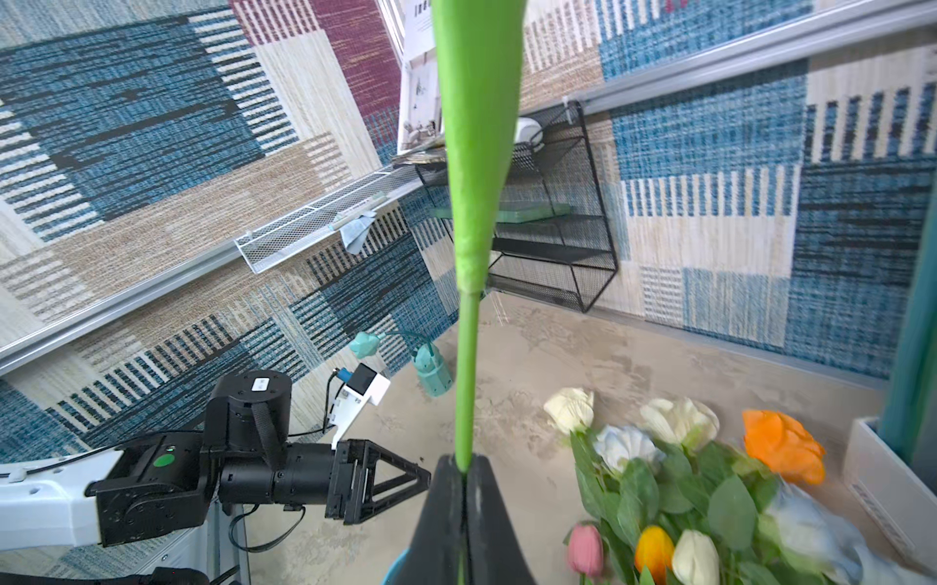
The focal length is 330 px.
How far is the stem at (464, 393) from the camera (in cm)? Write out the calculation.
Real size ~ 4.4 cm
Opposite edges: (461, 471), (470, 292)
Apparent size = sqrt((470 - 461)**2 + (471 - 292)**2) = 179 px
Distance from the camera = focal length * real size / apparent size = 330 * 4.4 / 179 = 8.1 cm
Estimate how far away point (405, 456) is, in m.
0.583
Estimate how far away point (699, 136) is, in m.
0.440
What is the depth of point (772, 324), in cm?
48.9
